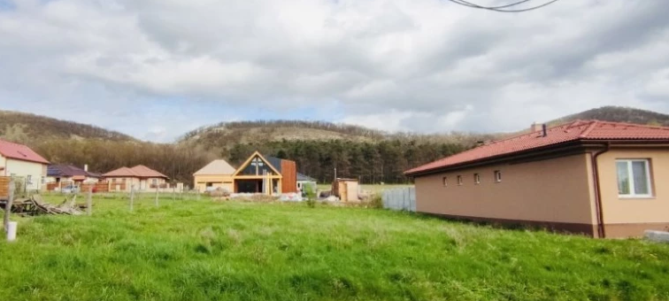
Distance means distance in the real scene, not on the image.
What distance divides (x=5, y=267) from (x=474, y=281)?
639 cm

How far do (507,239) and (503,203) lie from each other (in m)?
8.11

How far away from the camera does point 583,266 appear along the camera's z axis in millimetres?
7219

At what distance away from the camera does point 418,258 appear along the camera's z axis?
279 inches

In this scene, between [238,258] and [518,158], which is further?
[518,158]

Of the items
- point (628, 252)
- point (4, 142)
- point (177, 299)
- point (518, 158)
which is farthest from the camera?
point (4, 142)

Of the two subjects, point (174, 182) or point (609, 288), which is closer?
point (609, 288)

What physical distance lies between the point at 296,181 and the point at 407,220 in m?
43.4

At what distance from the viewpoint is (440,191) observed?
22524 millimetres

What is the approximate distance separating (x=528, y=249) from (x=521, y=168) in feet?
27.6

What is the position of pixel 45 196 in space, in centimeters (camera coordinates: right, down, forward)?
(-2043, 328, 2850)

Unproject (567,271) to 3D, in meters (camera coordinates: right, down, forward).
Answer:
(3.57, 1.87, 6.94)

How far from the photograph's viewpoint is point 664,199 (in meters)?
13.3

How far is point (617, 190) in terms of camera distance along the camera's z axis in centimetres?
1329

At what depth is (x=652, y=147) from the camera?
13543 mm

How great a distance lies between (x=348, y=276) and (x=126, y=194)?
3745 centimetres

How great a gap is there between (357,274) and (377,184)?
71.6 meters

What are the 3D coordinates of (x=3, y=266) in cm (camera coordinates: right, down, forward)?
(-441, 155, 530)

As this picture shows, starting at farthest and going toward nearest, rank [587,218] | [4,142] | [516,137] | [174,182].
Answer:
[174,182] > [4,142] > [516,137] > [587,218]

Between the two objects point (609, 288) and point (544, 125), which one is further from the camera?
point (544, 125)

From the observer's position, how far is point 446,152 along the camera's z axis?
269 ft

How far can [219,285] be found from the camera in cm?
536

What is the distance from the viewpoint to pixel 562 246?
8971 millimetres
